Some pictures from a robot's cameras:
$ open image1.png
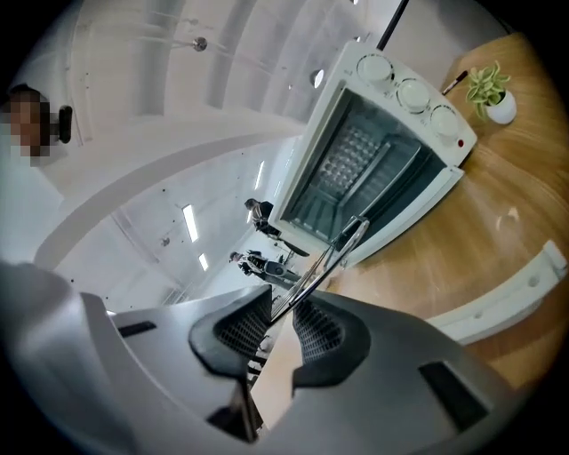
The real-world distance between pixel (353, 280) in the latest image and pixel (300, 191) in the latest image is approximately 26.4 cm.
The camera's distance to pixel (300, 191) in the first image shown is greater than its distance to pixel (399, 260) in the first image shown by 14.3 cm.
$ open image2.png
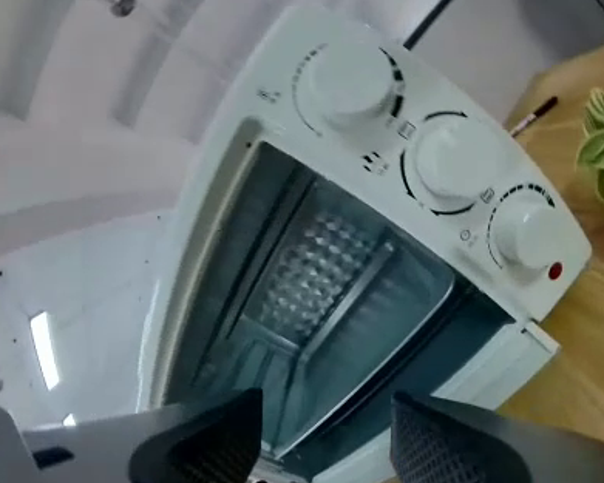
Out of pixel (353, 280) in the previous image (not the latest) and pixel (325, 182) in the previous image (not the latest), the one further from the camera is pixel (325, 182) in the previous image (not the latest).
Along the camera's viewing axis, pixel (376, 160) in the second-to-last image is 34.8 cm out.
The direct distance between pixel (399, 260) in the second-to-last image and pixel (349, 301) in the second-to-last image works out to 21.5 cm.
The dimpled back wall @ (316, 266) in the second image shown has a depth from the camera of 39.1 cm.
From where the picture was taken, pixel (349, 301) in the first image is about 7.1 cm away.
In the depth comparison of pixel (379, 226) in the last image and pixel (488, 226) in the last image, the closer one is pixel (488, 226) in the last image.
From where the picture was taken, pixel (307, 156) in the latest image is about 11.7 cm away.
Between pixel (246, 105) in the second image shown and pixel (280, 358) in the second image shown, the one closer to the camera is pixel (246, 105) in the second image shown.
